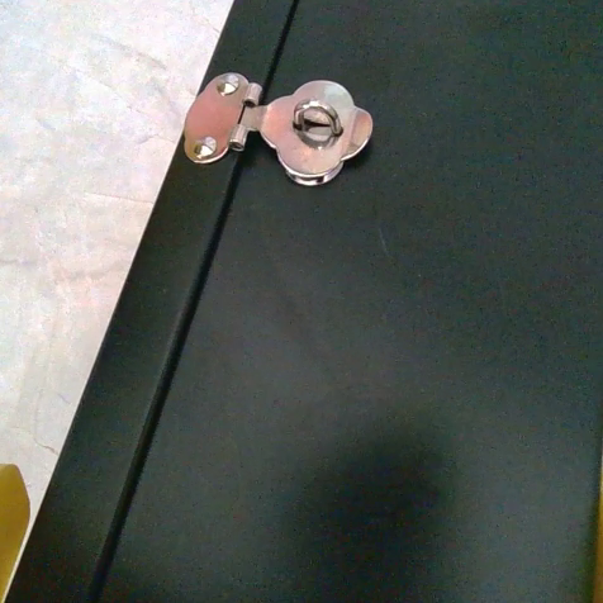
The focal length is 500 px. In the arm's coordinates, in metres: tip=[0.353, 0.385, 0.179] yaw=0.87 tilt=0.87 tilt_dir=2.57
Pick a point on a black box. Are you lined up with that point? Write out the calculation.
Black box: at (400, 375)
Spot straight below the gripper: (275, 488)
Offset right in the picture ≈ 0.023 m
Offset up in the picture ≈ 0.017 m
Picture right, in the arm's axes = (cos(yaw), sin(yaw)) = (cos(0.87), sin(0.87)) = (0.645, 0.764)
Picture up, in the arm's axes = (-sin(yaw), cos(yaw)) = (-0.764, 0.645)
Move = offset right · picture right + offset up · picture up = 0.023 · (0.645, 0.764) + 0.017 · (-0.764, 0.645) = (0.002, 0.029) m
New position = tip + move = (0.353, 0.385) + (0.002, 0.029) = (0.355, 0.414) m
Length of the move = √(0.002² + 0.029²) = 0.029 m
Lined up (within 0.02 m)? 0.029 ≥ 0.02, so no
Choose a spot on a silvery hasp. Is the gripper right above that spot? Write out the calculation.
Silvery hasp: at (286, 128)
Spot straight below the gripper: (275, 488)
Offset right in the picture ≈ 0.006 m
Offset up in the picture ≈ 0.065 m
Picture right, in the arm's axes = (cos(yaw), sin(yaw)) = (cos(0.87), sin(0.87)) = (0.645, 0.764)
Picture up, in the arm's axes = (-sin(yaw), cos(yaw)) = (-0.764, 0.645)
Move = offset right · picture right + offset up · picture up = 0.006 · (0.645, 0.764) + 0.065 · (-0.764, 0.645) = (-0.046, 0.047) m
New position = tip + move = (0.353, 0.385) + (-0.046, 0.047) = (0.307, 0.432) m
Length of the move = √((-0.046)² + 0.047²) = 0.066 m
Lined up (within 0.02 m)? 0.066 ≥ 0.02, so no
